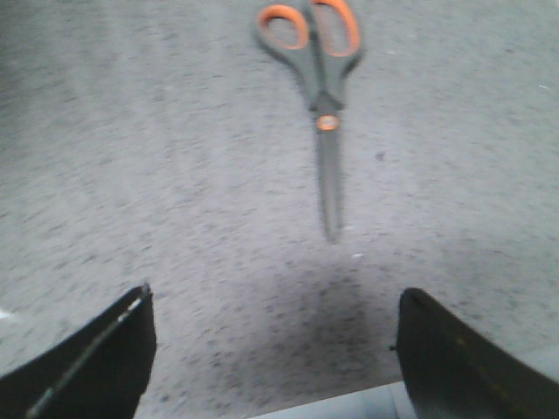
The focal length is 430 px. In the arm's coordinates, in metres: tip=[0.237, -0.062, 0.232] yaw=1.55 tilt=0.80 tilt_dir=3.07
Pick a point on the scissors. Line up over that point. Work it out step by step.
Scissors: pixel (322, 97)
Going straight down, the gripper lands at: (274, 358)
Offset right in the picture ≈ 0.037 m
Offset up in the picture ≈ 0.167 m
Picture right, in the arm's axes = (cos(yaw), sin(yaw)) = (cos(1.55), sin(1.55)) = (0.021, 1.000)
Picture up, in the arm's axes = (-sin(yaw), cos(yaw)) = (-1.000, 0.021)
Move = offset right · picture right + offset up · picture up = 0.037 · (0.021, 1.000) + 0.167 · (-1.000, 0.021) = (-0.166, 0.041) m
Goal = tip + move = (0.237, -0.062) + (-0.166, 0.041) = (0.071, -0.021) m
Distance to move = √((-0.166)² + 0.041²) = 0.171 m
Lined up already (within 0.02 m)? 0.171 ≥ 0.02, so no
